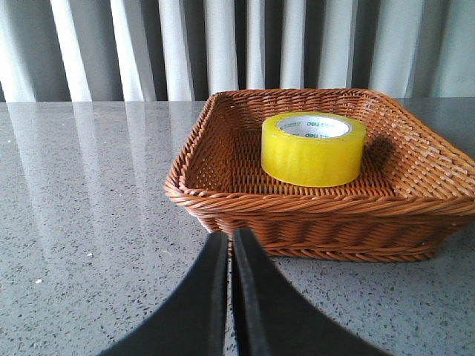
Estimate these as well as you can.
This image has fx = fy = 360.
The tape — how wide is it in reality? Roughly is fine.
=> I'd estimate 108 millimetres.
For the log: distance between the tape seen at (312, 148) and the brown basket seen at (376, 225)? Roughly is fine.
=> It's about 124 millimetres.
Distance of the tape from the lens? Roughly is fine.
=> The depth is 364 millimetres.
